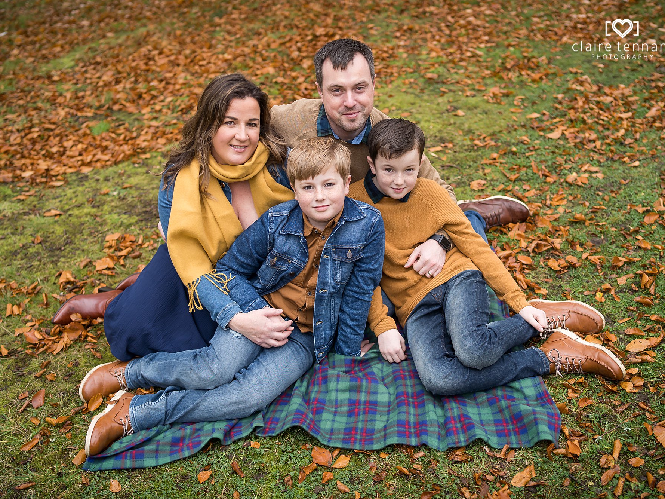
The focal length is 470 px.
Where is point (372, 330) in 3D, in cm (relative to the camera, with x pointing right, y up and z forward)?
(29, -58, 338)

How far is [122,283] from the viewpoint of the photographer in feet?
13.8

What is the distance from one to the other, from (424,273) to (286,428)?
1416 mm

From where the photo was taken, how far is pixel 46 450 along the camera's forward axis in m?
3.04

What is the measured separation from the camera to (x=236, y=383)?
10.1ft

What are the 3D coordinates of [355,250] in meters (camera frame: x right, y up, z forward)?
(0.15, -0.01, 3.14)

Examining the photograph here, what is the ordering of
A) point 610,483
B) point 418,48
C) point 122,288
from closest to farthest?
point 610,483 → point 122,288 → point 418,48

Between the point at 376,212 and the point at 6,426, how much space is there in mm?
2956

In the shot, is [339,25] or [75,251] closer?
[75,251]

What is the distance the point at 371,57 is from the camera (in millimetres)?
3611

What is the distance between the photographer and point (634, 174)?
17.1ft

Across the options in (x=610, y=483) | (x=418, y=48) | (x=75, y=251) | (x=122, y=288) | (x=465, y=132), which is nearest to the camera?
(x=610, y=483)

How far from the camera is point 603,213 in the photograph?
473 centimetres

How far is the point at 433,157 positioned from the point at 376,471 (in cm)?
416

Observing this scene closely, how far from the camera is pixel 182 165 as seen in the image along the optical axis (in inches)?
131

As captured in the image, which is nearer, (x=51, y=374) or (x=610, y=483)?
(x=610, y=483)

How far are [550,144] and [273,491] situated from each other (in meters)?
5.21

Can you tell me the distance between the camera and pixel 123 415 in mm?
3032

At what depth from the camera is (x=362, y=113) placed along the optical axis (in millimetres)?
3549

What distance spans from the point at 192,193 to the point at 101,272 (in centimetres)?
204

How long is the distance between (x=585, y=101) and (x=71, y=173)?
7249mm

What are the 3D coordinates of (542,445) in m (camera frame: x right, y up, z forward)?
(1.24, -1.16, 2.80)

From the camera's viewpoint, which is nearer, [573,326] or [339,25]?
[573,326]
